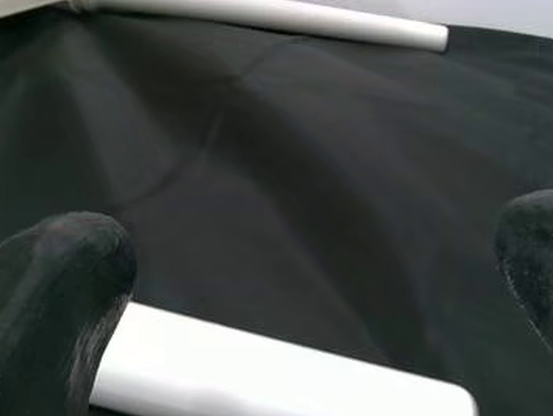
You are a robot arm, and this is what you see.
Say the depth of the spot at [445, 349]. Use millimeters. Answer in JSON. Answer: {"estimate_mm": 246}
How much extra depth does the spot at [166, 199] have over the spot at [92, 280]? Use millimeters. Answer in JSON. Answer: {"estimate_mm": 227}
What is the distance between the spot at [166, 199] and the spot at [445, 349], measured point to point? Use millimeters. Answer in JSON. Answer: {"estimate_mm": 148}
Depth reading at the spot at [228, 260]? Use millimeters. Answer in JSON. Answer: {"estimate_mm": 280}
